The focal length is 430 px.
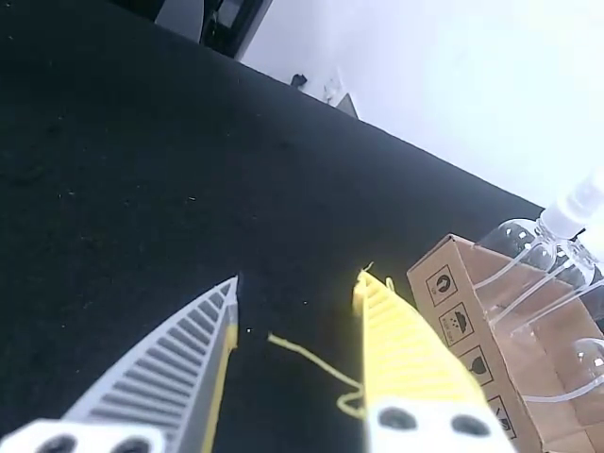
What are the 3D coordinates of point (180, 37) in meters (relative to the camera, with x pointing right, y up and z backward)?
(-0.099, 0.166, -0.388)

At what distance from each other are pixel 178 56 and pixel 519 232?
0.981 feet

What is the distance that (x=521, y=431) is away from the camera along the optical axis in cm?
22.7

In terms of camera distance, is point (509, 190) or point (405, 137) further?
point (405, 137)

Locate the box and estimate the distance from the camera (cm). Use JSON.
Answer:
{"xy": [462, 330], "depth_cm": 27.9}

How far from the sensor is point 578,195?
245 millimetres

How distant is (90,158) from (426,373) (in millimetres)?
223

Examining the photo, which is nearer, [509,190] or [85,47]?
[85,47]

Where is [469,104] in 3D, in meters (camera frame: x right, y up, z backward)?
(0.410, 0.268, -0.983)

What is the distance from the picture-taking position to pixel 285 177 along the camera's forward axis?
0.339 m

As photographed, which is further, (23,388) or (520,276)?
(520,276)

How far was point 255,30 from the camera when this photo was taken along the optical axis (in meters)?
1.712

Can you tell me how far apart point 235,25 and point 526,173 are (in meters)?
1.391

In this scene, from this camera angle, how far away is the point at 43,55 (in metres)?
0.280

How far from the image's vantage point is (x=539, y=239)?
0.273 metres

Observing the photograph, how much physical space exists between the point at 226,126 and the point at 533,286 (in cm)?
26.1

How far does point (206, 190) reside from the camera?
0.282 metres

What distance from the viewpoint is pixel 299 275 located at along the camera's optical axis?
27.9 cm
